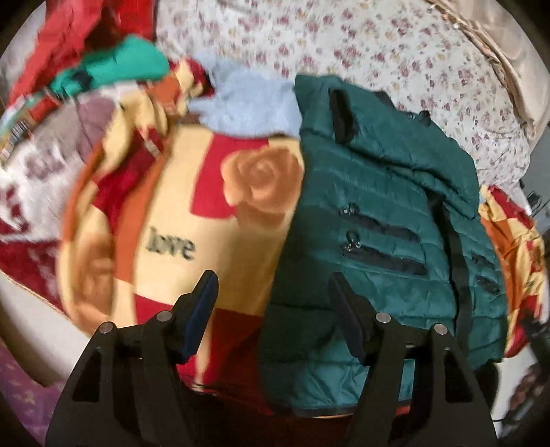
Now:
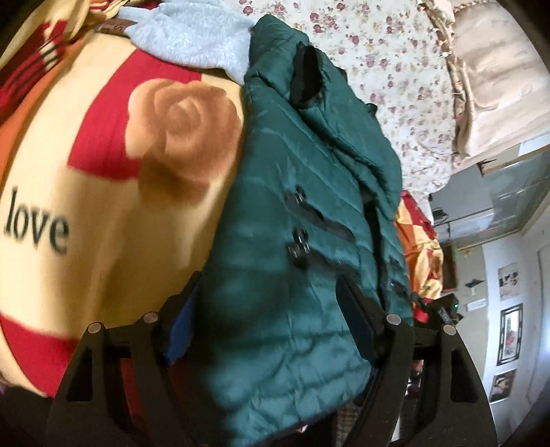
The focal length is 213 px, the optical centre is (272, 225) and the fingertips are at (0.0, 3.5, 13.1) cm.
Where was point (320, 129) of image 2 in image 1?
[369, 154]
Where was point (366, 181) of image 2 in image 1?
[429, 185]
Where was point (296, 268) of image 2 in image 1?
[350, 260]
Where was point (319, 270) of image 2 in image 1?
[374, 263]
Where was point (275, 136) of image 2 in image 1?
[324, 171]
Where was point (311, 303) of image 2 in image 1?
[366, 288]
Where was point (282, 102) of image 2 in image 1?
[329, 143]
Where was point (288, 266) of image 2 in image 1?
[342, 259]
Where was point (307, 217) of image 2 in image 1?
[360, 223]
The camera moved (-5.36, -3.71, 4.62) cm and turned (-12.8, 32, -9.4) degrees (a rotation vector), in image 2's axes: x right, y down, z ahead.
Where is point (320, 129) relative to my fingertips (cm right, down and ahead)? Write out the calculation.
Same point in image 1: (369, 154)
Lens distortion: too large to triangulate
Depth ≈ 21.6 cm
Right of the camera ≈ 5.4 cm
Down from the camera ≈ -10.7 cm
From the fingertips = (right, down, depth) − fingertips = (5.4, -10.7, 21.6) − (0.0, 3.5, 13.1) = (5.4, -14.2, 8.5) cm
Between the fingers? no
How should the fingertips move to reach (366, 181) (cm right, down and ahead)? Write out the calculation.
Same point in image 1: (429, 185)
Lens distortion: too large to triangulate
Depth ≈ 29.8 cm
Right of the camera ≈ 14.4 cm
Down from the camera ≈ -6.8 cm
From the fingertips = (right, down, depth) − fingertips = (14.4, -6.8, 29.8) − (0.0, 3.5, 13.1) = (14.4, -10.3, 16.7) cm
Between the fingers? no
